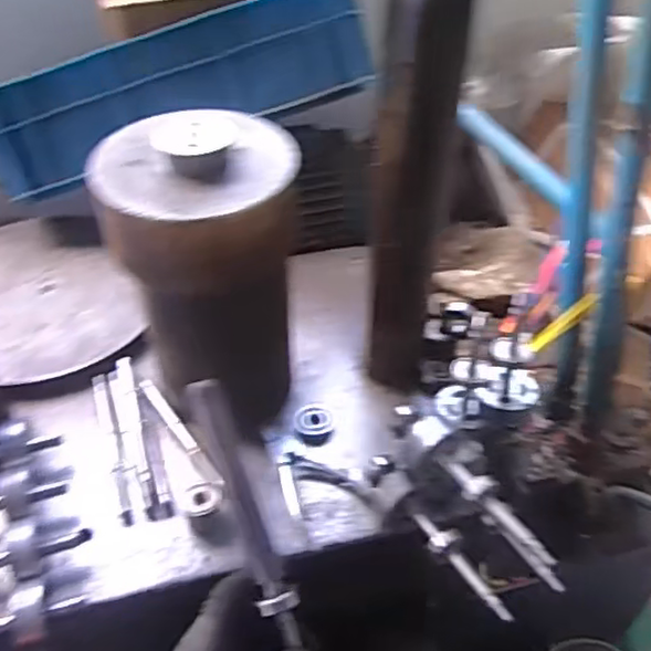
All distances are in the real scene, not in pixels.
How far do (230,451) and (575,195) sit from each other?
0.40 m

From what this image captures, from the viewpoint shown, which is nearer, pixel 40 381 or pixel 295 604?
pixel 295 604

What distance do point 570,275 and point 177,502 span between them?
1.394ft

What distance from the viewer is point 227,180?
52.4 centimetres

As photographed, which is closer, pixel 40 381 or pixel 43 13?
pixel 40 381

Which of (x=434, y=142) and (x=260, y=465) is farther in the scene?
(x=260, y=465)

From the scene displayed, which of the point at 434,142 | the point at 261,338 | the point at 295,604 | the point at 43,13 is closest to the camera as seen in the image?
the point at 295,604

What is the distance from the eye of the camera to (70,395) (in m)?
0.70

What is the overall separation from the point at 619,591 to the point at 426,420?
45.8 cm

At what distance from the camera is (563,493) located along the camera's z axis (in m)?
0.74

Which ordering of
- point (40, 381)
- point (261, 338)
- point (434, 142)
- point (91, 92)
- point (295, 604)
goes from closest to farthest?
point (295, 604) < point (434, 142) < point (261, 338) < point (40, 381) < point (91, 92)

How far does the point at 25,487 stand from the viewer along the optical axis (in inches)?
23.18

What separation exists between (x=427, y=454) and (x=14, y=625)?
1.057ft

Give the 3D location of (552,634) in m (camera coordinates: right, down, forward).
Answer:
(0.262, 0.359, 0.812)

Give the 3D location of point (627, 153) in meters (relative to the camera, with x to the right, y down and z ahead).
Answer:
(0.234, -0.133, 0.565)

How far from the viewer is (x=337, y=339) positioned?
30.16 inches

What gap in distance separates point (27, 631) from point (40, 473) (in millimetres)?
157

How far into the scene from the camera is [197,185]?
0.52 meters

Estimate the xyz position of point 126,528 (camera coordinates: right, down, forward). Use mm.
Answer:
(-169, 174, 605)

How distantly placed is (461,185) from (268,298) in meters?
0.68

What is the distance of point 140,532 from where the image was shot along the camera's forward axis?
0.60 meters

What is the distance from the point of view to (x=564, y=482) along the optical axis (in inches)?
29.25

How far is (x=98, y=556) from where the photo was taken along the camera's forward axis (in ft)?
1.92
